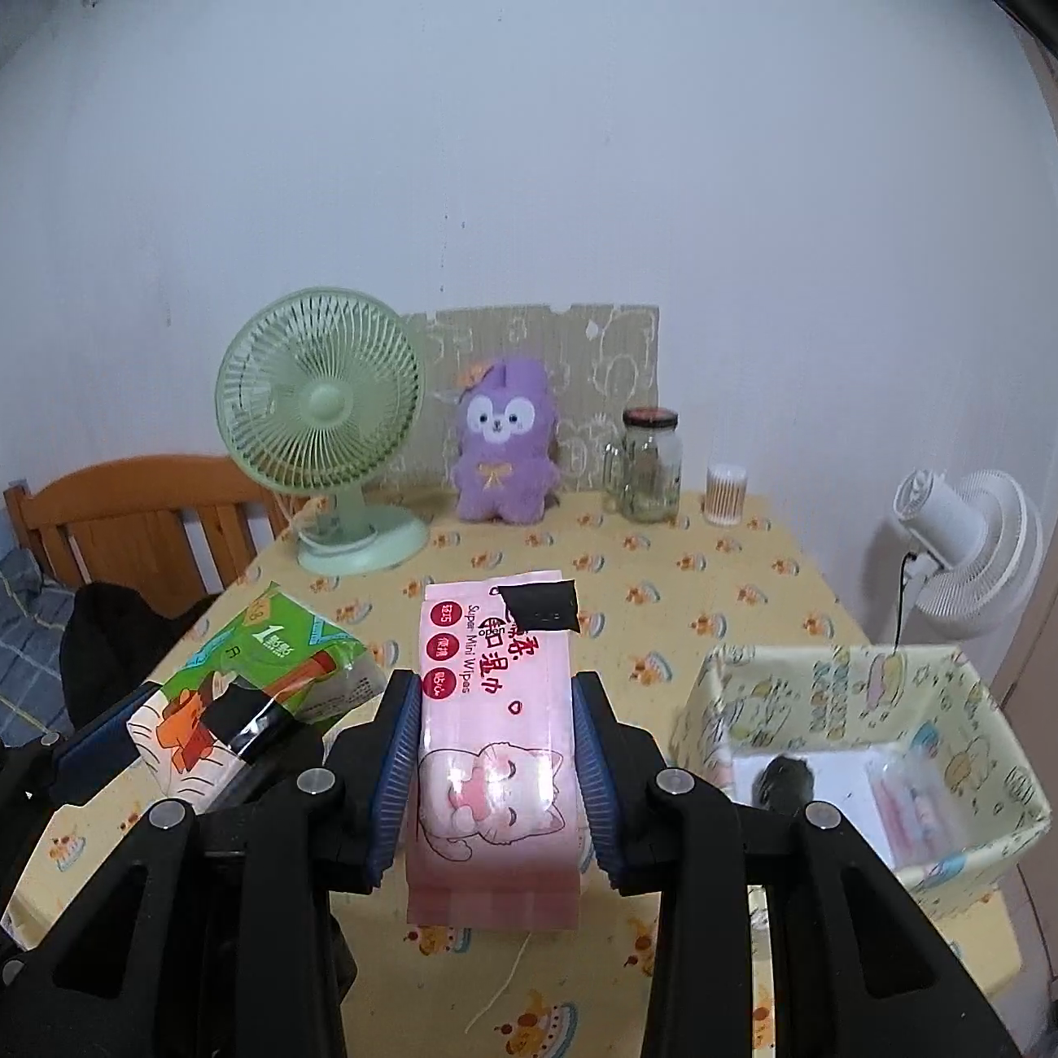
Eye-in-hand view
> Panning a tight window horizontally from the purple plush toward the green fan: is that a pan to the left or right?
Left.
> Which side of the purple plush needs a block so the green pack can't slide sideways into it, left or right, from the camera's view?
Left.
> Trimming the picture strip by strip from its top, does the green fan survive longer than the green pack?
No.
